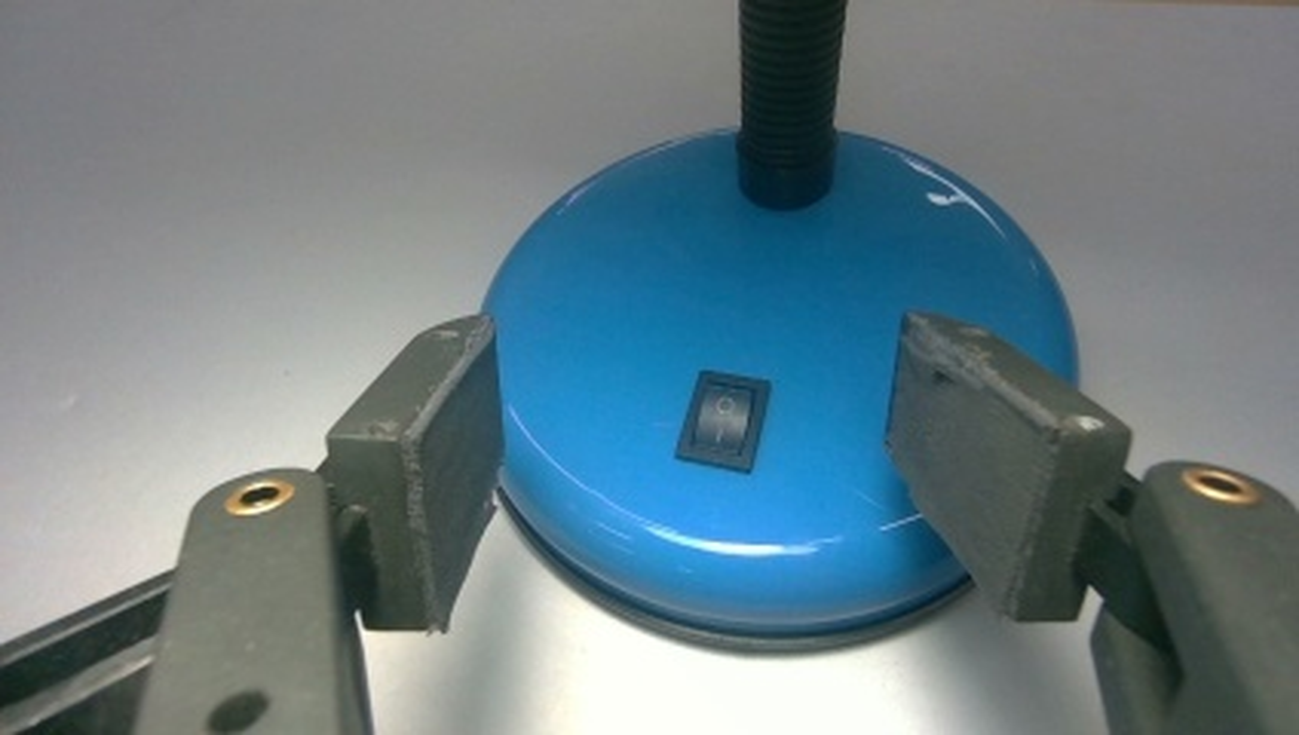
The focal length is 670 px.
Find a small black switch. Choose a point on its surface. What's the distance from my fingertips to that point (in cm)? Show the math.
Where the fingertips would meet: at (701, 405), depth ≈ 11.2 cm
Small black switch: at (727, 402), depth ≈ 13.7 cm
Forward = object depth − fingertip depth = 13.7 − 11.2 = 2.5 cm
Right of the fingertips ≈ 0.7 cm
Down from the fingertips ≈ 0.1 cm
Total distance = √(forward² + right² + down²) = √(2.5² + 0.7² + 0.1²) = 2.6 cm
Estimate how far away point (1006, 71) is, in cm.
23.3
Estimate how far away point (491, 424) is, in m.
0.098
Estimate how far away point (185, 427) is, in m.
0.182
